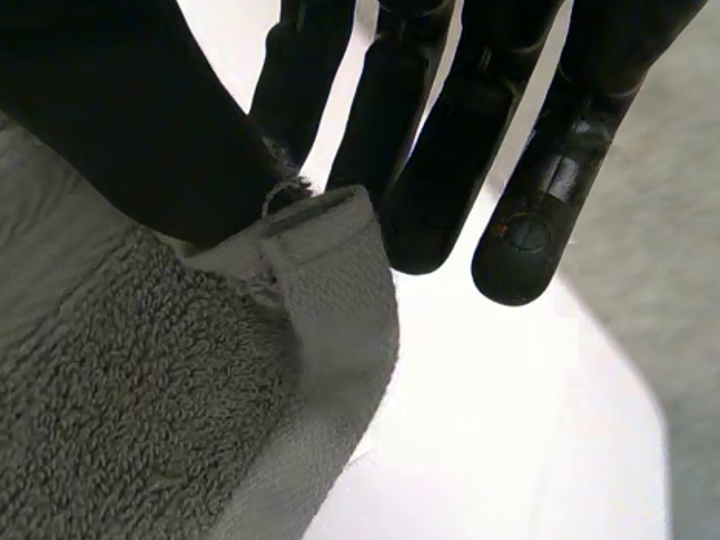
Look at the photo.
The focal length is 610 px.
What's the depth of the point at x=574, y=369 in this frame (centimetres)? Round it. 49cm
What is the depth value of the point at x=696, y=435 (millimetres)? 622mm
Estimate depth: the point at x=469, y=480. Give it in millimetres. 292mm
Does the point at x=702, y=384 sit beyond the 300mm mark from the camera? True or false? True
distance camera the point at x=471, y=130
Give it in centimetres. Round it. 12cm
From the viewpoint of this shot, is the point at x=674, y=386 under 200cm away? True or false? True
